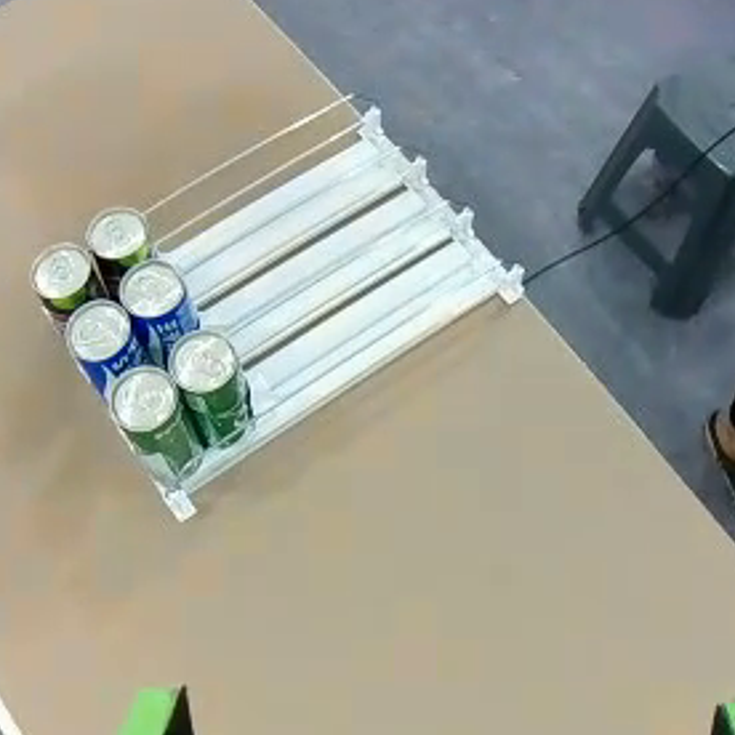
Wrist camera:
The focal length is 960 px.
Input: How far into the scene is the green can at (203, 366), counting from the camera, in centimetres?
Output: Somewhere near 69.9 centimetres.
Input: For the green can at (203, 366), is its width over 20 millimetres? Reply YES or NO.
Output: YES.
